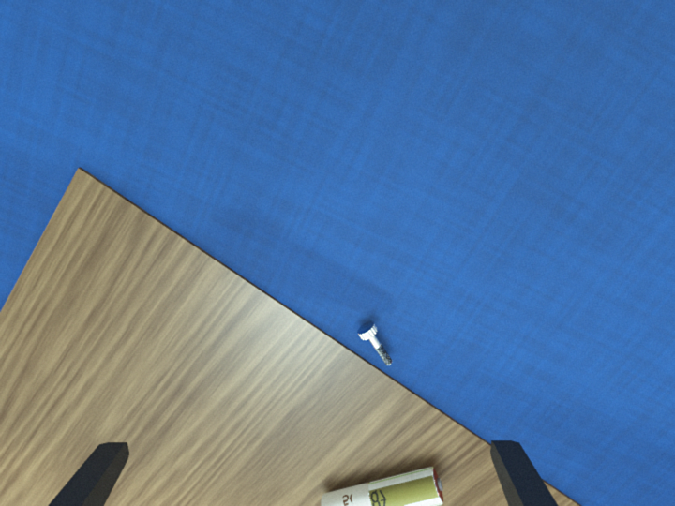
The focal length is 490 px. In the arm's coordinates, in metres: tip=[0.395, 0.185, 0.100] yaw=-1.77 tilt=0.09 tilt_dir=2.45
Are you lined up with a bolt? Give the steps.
Bolt: at (369, 334)
Going straight down, the gripper lands at: (327, 317)
Gap right in the picture ~ 0.016 m
Gap up in the picture ~ -0.003 m
Picture right, in the arm's axes = (cos(yaw), sin(yaw)) = (cos(-1.77), sin(-1.77)) = (-0.198, -0.980)
Picture up, in the arm's axes = (-sin(yaw), cos(yaw)) = (0.980, -0.198)
Move = gap right * picture right + gap up * picture up = 0.016 * (-0.198, -0.980) + (-0.003) * (0.980, -0.198) = (-0.006, -0.015) m
Target = tip + move = (0.395, 0.185) + (-0.006, -0.015) = (0.389, 0.170) m
Distance to move = sqrt((-0.006)**2 + (-0.015)**2) = 0.016 m
Lined up (within 0.02 m)? 0.016 < 0.02, so yes
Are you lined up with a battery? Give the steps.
Battery: at (391, 491)
Going straight down, the gripper lands at: (327, 317)
Gap right in the picture ~ 0.025 m
Gap up in the picture ~ -0.074 m
Picture right, in the arm's axes = (cos(yaw), sin(yaw)) = (cos(-1.77), sin(-1.77)) = (-0.198, -0.980)
Picture up, in the arm's axes = (-sin(yaw), cos(yaw)) = (0.980, -0.198)
Move = gap right * picture right + gap up * picture up = 0.025 * (-0.198, -0.980) + (-0.074) * (0.980, -0.198) = (-0.077, -0.010) m
Target = tip + move = (0.395, 0.185) + (-0.077, -0.010) = (0.318, 0.175) m
Distance to move = sqrt((-0.077)**2 + (-0.010)**2) = 0.078 m
Lined up (within 0.02 m)? 0.078 >= 0.02, so no
